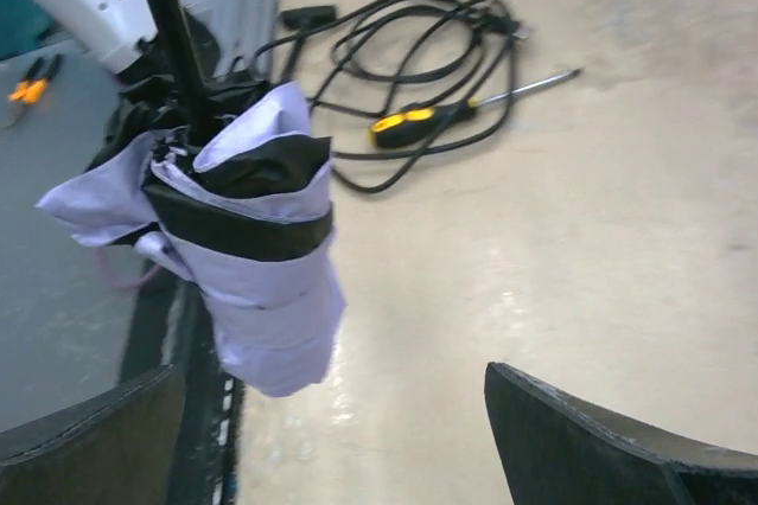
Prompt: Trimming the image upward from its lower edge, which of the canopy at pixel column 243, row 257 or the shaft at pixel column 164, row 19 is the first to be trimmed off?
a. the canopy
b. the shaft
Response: a.

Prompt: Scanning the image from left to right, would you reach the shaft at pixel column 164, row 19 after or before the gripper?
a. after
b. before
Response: b.

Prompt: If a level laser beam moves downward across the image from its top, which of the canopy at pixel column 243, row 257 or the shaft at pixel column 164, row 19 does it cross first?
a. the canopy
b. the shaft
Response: b.

